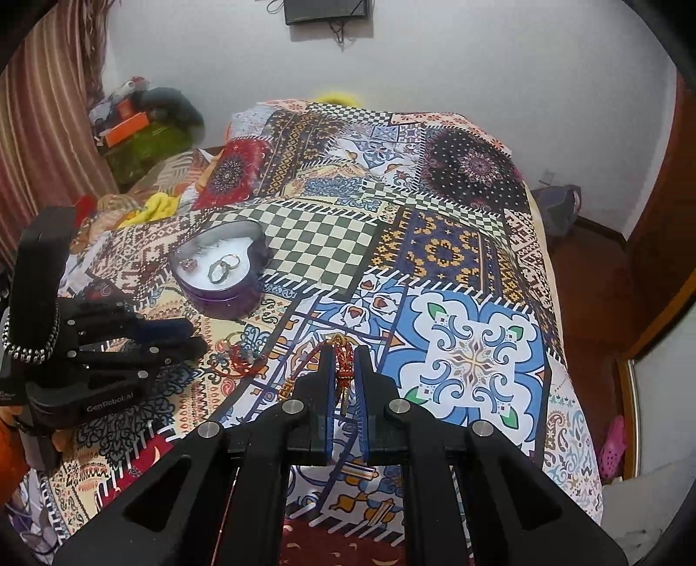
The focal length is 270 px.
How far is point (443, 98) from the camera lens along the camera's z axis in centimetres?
100.8

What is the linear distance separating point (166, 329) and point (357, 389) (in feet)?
0.56

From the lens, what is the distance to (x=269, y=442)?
6.3 cm

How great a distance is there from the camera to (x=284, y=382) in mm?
176

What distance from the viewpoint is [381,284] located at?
0.23 m

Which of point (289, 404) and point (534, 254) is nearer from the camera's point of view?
point (289, 404)

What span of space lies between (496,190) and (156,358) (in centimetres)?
60.8

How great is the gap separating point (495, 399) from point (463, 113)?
1.40 metres

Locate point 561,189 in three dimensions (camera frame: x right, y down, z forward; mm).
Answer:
(1169, -520, 981)

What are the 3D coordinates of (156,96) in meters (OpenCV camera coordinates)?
(-1.074, -1.125, 0.991)

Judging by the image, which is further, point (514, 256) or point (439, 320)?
point (514, 256)

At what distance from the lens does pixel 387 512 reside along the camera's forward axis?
10.0cm

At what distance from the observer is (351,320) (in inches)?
8.29

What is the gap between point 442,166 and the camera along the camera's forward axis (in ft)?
1.73

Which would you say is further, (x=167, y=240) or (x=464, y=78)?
(x=464, y=78)

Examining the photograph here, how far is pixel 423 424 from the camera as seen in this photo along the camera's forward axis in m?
0.07

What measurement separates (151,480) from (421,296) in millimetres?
221
